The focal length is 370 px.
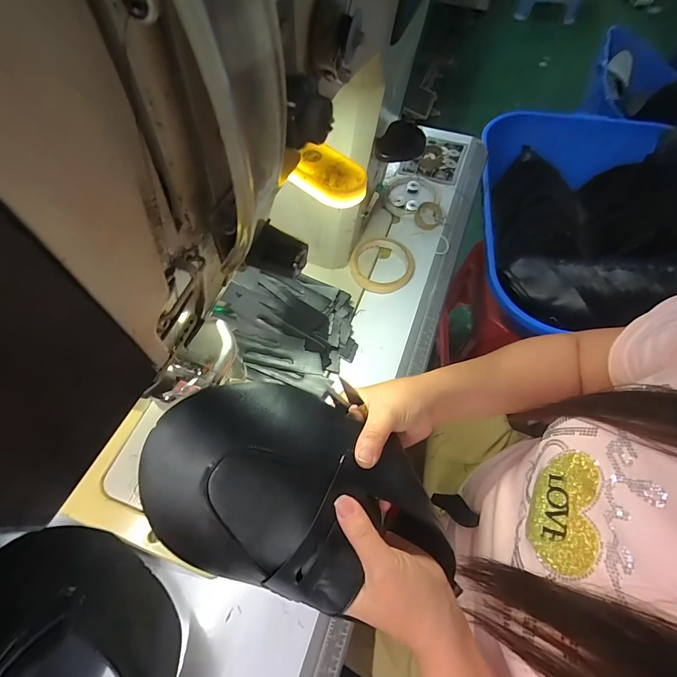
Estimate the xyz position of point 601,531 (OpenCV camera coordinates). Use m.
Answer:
(0.163, 0.120, 0.229)

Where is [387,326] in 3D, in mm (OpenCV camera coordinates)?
(74, -18, 555)

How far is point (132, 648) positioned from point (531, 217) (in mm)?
872

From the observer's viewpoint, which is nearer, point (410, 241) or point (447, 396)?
point (447, 396)

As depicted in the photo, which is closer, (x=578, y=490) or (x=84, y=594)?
(x=578, y=490)

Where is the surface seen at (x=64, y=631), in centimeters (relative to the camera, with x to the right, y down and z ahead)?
(-22.0, 23.5, 29.6)

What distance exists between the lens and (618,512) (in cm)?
22.7

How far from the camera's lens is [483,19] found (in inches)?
72.71

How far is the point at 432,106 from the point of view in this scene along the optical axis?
74.20 inches

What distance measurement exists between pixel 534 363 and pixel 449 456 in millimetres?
229

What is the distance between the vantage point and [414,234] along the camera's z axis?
558 millimetres

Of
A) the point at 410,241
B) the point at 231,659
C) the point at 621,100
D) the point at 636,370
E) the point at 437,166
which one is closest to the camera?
the point at 636,370

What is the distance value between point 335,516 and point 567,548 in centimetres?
15.2

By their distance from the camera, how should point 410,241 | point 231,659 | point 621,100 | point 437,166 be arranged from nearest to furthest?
point 231,659, point 410,241, point 437,166, point 621,100

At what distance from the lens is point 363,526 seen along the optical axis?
25.0cm

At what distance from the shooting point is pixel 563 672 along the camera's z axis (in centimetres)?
20.2

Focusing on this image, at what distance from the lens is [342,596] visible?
24.8 centimetres

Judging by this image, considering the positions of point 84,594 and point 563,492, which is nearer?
point 563,492

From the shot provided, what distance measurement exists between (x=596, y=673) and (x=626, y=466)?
114 millimetres

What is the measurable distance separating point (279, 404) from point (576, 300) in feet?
1.785

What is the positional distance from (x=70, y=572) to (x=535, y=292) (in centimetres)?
71.0

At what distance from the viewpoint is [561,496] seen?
25.9 cm

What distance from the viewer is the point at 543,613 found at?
228 millimetres
